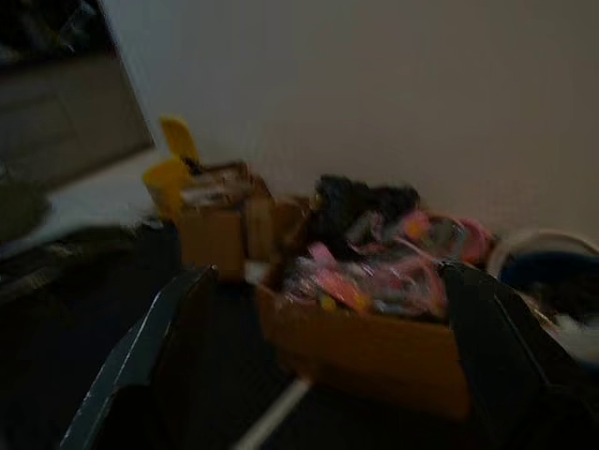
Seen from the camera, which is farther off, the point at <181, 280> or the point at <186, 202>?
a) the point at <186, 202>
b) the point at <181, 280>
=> a) the point at <186, 202>
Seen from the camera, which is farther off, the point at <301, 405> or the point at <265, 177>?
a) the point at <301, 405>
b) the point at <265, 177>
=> b) the point at <265, 177>
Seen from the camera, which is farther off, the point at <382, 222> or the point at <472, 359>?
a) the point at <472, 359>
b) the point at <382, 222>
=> b) the point at <382, 222>
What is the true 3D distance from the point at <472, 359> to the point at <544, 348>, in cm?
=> 1.8cm
